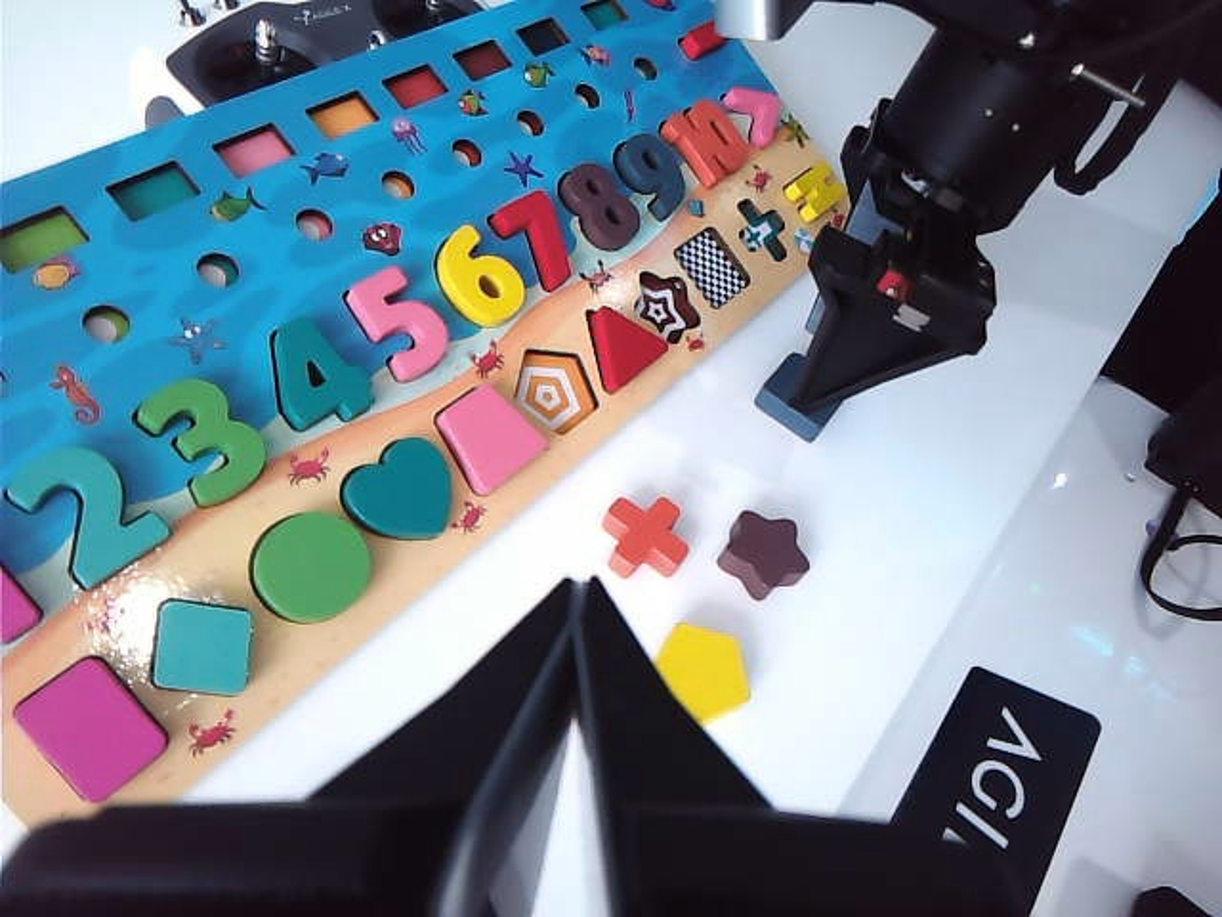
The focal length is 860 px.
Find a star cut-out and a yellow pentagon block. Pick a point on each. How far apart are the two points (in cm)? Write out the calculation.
Star cut-out: at (760, 554), depth ≈ 36.9 cm
Yellow pentagon block: at (701, 667), depth ≈ 34.6 cm
Difference across the image ≈ 5.0 cm
Depth difference = 36.9 - 34.6 = 2.3 cm
Distance = √(difference across the image² + depth difference²) = √(5.0² + 2.3²) = 5.5 cm
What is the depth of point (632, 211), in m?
0.410
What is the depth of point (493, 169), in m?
0.392
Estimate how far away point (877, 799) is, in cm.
37.0
